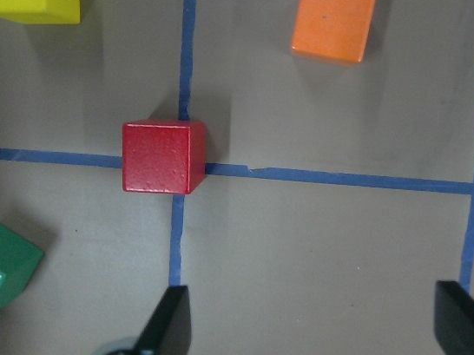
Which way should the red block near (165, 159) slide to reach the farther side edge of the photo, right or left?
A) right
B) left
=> A
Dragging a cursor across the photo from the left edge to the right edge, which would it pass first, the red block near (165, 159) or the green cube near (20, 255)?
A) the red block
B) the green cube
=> B
